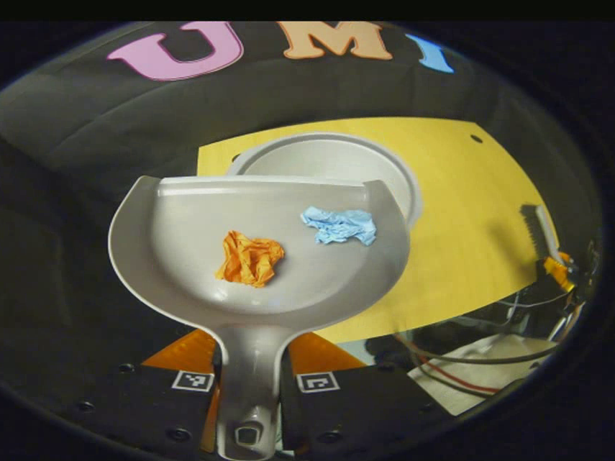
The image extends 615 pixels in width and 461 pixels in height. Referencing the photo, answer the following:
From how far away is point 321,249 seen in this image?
7.29 inches

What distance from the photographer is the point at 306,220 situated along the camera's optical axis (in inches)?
7.56

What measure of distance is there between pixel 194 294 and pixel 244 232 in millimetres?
69

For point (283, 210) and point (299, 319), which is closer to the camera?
point (299, 319)

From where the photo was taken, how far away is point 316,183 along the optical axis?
8.29 inches

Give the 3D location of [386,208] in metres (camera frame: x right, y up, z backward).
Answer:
(0.070, 0.022, -0.191)

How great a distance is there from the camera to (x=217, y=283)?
0.511 feet

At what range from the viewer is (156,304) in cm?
10.7

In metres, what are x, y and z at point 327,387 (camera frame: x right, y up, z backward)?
(0.011, -0.064, -0.065)

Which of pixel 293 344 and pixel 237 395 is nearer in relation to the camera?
pixel 237 395

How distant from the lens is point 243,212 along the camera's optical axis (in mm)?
189

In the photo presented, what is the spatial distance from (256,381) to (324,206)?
164mm

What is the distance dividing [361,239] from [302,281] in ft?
0.21

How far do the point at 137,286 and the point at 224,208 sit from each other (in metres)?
0.10

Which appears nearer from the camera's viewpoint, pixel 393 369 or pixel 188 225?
pixel 393 369

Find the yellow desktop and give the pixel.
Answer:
(465, 227)

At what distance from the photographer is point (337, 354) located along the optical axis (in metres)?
0.10

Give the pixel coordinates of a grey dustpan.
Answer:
(199,227)

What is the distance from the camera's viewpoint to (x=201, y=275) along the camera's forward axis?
15.6 cm

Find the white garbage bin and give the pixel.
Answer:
[336, 155]
